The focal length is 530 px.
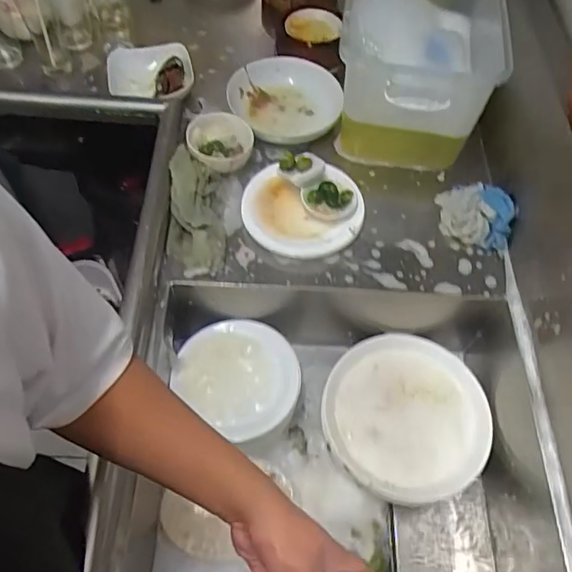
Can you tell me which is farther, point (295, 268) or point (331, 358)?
point (331, 358)

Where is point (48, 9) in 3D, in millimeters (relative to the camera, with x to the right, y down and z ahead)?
(-440, -511, 977)

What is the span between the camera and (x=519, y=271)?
0.81m

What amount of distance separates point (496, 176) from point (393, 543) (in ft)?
2.02

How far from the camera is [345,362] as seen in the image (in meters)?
0.87

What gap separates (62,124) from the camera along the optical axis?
122.6cm

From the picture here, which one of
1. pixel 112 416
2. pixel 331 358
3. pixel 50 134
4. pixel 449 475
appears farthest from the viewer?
pixel 50 134

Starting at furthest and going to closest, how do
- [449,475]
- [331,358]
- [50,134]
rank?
[50,134]
[331,358]
[449,475]

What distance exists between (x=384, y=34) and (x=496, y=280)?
55.6cm

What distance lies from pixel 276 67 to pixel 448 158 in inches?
14.69

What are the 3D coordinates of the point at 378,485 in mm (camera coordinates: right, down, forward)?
(133, 287, 760)

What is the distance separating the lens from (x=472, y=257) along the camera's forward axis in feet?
2.74

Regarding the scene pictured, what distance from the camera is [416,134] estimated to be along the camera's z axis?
88.1cm

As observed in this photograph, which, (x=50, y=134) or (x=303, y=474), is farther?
(x=50, y=134)

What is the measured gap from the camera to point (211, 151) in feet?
2.92

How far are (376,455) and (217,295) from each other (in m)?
0.34

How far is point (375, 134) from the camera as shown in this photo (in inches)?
35.18

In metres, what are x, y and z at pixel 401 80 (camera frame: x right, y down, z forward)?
(0.168, -0.301, 0.771)

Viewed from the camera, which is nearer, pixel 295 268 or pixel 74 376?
pixel 74 376

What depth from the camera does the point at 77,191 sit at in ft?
4.35

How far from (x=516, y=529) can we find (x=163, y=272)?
26.14 inches

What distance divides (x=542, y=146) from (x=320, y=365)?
0.50m

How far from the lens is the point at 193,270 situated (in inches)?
31.16
